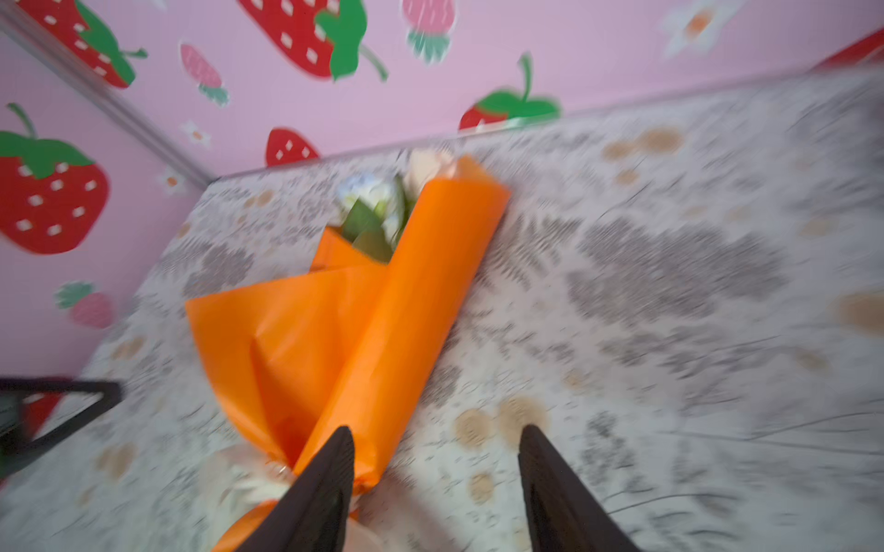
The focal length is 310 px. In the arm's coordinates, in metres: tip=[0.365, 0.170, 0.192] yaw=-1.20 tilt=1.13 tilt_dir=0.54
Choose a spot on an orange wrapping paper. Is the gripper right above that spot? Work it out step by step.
Orange wrapping paper: pixel (320, 347)
Spot straight below the gripper: (515, 482)
Error right in the picture ≈ -0.147 m
Error up in the picture ≈ 0.096 m
Picture right, in the arm's axes = (cos(yaw), sin(yaw)) = (cos(-1.20), sin(-1.20)) = (0.362, -0.932)
Picture up, in the arm's axes = (-sin(yaw), cos(yaw)) = (0.932, 0.362)
Move = error right · picture right + error up · picture up = -0.147 · (0.362, -0.932) + 0.096 · (0.932, 0.362) = (0.036, 0.172) m
Target = tip + move = (0.365, 0.170) + (0.036, 0.172) = (0.401, 0.342) m
Length of the move = √(0.036² + 0.172²) = 0.176 m
Lined up (within 0.02 m)? 0.176 ≥ 0.02, so no
